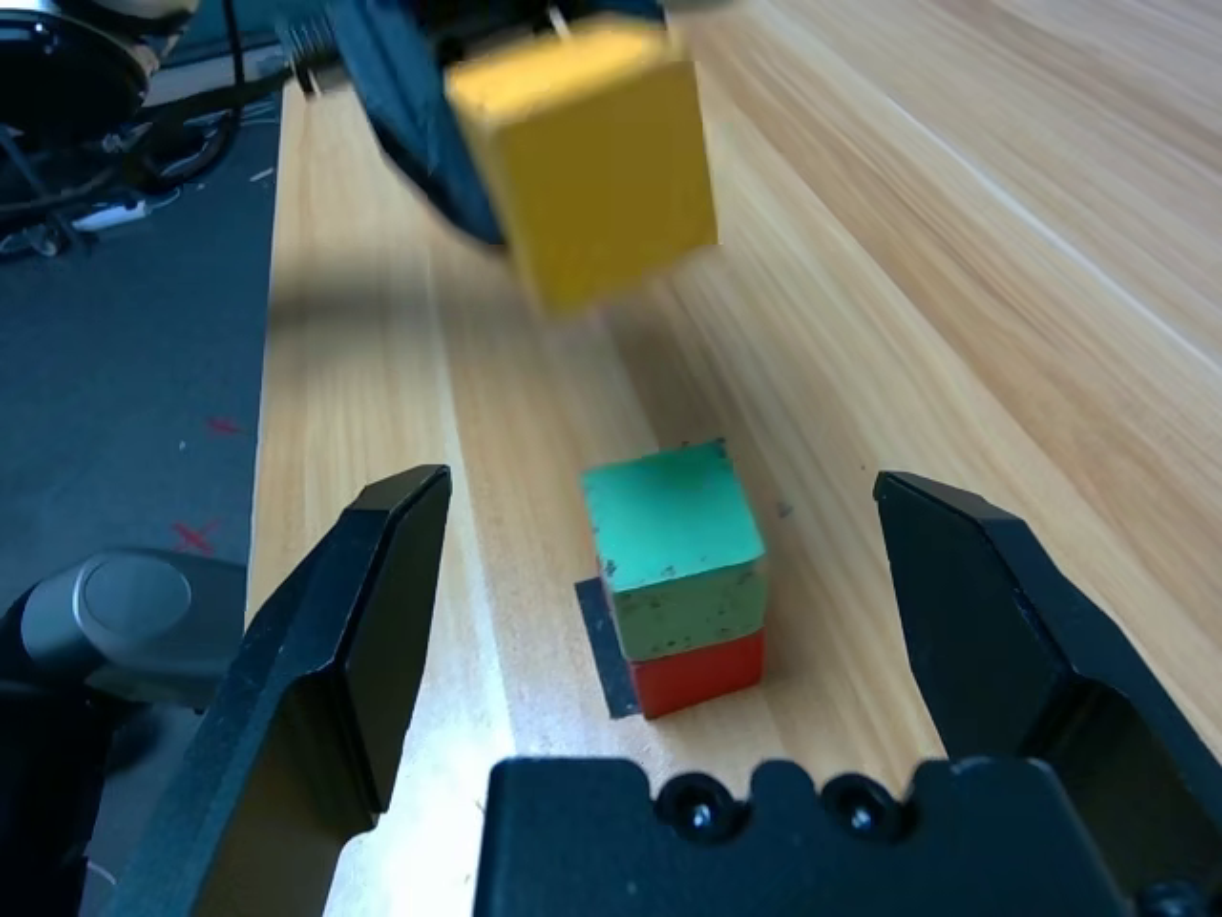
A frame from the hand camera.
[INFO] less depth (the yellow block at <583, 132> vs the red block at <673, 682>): yellow block
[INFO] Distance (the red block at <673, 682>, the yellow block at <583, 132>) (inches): 6
